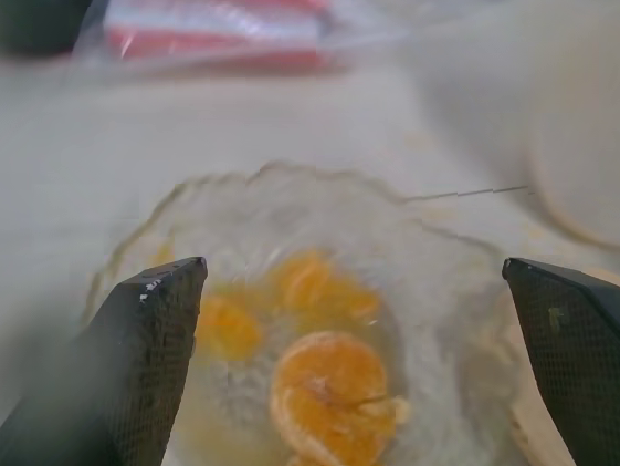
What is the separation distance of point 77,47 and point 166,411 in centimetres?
34.1

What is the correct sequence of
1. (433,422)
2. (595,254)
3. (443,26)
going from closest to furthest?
(433,422)
(595,254)
(443,26)

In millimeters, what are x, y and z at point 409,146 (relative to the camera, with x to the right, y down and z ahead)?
(77, -67, 340)

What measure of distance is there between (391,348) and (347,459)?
0.208 feet

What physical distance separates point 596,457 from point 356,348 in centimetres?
15.6

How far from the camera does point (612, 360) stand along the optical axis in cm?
6.4

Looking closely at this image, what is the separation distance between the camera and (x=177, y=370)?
0.268 ft

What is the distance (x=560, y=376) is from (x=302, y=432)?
14.1cm

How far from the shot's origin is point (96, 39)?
31.9cm

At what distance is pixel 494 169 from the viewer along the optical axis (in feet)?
1.10

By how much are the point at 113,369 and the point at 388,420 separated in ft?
0.58

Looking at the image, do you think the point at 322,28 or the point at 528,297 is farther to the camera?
the point at 322,28

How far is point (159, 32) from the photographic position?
0.32 m

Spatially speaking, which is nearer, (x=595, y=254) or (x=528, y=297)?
(x=528, y=297)

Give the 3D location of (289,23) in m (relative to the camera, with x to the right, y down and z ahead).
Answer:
(-0.017, -0.167, 0.348)

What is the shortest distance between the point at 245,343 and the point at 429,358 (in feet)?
0.32

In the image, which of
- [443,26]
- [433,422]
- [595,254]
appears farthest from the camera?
[443,26]

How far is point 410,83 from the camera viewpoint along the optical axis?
0.39 meters

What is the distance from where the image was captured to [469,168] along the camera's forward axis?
0.33 metres

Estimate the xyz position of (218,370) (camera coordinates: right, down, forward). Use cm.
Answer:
(-4.6, 6.9, 21.9)

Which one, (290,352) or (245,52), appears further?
(245,52)

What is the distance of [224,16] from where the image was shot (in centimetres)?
33.9

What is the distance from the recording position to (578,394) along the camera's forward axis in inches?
2.82
